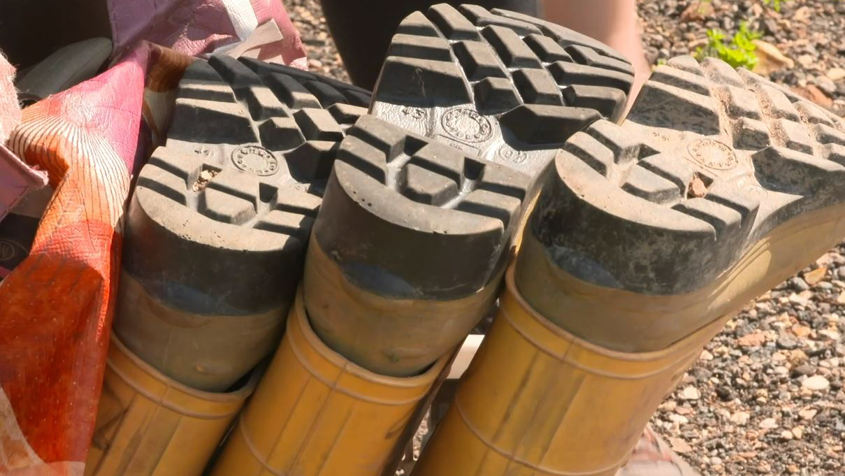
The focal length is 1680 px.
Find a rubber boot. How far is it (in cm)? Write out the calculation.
Location: (228, 217)
Edges: (170, 376), (282, 67)
Size in pixels = √((282 − 170)² + (376 − 67)²) = 329 px
Real size ≈ 16.4 cm
Depth = focal length × real size / size in pixels = 1680 × 16.4 / 329 = 83.7 cm
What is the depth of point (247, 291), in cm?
82.2
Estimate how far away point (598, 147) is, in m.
0.83
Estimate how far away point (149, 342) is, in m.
0.84
